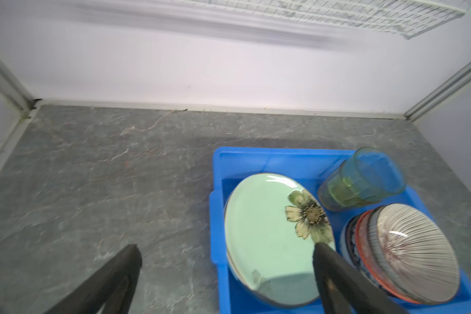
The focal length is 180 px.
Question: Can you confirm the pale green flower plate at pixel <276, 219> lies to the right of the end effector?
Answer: yes

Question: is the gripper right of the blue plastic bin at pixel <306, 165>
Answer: no

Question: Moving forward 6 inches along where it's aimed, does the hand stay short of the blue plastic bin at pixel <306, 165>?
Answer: yes

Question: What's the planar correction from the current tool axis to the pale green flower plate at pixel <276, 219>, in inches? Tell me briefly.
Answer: Move 4.0 inches to the right and 6.3 inches down.

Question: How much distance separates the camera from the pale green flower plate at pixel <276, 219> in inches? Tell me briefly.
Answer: 12.8 inches from the camera.

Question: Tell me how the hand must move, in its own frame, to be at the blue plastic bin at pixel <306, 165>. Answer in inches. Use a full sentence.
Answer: It's 6.9 inches to the right, 3.7 inches down and 10.0 inches forward.

